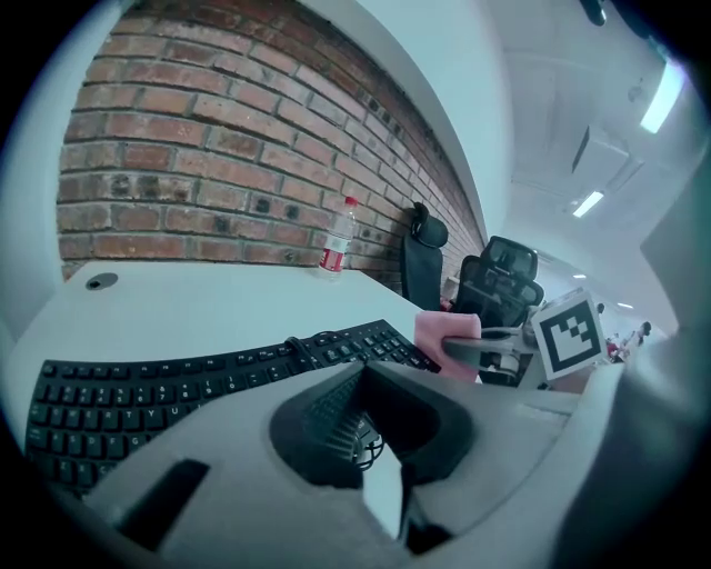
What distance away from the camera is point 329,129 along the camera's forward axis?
354 millimetres

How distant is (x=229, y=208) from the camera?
0.977ft

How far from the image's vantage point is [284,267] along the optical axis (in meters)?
0.445

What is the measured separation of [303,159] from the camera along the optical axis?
357mm

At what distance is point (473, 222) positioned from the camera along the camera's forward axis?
1.634 metres

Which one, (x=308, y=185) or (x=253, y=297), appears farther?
(x=308, y=185)

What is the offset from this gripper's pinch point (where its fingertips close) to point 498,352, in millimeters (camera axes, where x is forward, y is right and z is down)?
(36, 144, 25)

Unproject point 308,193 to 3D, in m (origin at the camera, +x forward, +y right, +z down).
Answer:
(0.410, -0.139, -0.236)

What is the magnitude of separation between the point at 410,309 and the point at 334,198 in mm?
394

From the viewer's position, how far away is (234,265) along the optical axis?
35.0cm

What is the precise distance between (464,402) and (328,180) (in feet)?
1.706

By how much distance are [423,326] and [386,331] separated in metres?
0.059

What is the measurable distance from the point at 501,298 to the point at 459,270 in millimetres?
1261

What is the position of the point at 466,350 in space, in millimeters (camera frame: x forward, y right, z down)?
(181, 132, 86)

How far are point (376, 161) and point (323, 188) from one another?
0.226m

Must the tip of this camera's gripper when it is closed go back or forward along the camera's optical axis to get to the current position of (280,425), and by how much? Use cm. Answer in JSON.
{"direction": "back", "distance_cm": 6.7}

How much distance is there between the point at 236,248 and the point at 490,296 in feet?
3.910

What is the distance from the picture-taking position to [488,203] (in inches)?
49.79

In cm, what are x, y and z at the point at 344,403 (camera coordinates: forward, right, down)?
(7.7, -0.8, 6.4)

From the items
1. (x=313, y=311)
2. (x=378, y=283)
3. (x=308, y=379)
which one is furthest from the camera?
(x=378, y=283)

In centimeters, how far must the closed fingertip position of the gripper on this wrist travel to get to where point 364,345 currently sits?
10.8

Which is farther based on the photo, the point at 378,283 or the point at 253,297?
the point at 378,283

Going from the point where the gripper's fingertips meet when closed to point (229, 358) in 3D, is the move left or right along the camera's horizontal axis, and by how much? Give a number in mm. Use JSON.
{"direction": "left", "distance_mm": 126}

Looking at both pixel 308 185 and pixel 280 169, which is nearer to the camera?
pixel 280 169

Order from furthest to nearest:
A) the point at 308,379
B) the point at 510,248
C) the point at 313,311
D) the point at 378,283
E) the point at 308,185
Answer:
the point at 510,248 > the point at 378,283 > the point at 308,185 > the point at 313,311 > the point at 308,379

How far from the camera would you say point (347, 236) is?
0.413 m

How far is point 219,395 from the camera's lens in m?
0.090
